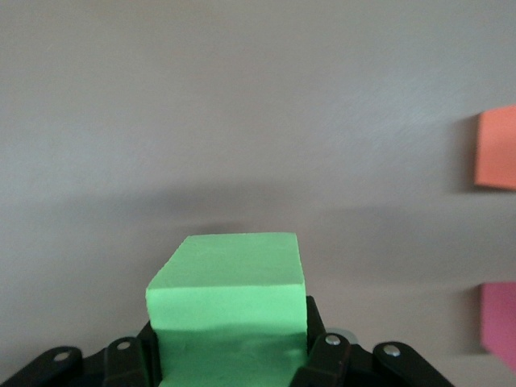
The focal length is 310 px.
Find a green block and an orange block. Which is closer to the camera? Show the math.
Green block: at (226, 301), depth ≈ 11.2 cm
Orange block: at (495, 171), depth ≈ 24.5 cm
Depths: 11.2 < 24.5
Closer to the camera: green block
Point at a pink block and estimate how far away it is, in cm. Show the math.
Pixel: (498, 296)
Edges: (498, 283), (498, 357)
Span in pixels = 357 - 283 = 74 px
True span ≈ 6.4 cm
Depth = focal length · true span / span in pixels = 310 · 6.4 / 74 = 26.8 cm
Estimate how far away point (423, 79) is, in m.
0.27
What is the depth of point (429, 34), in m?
0.27
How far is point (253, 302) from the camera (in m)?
0.11
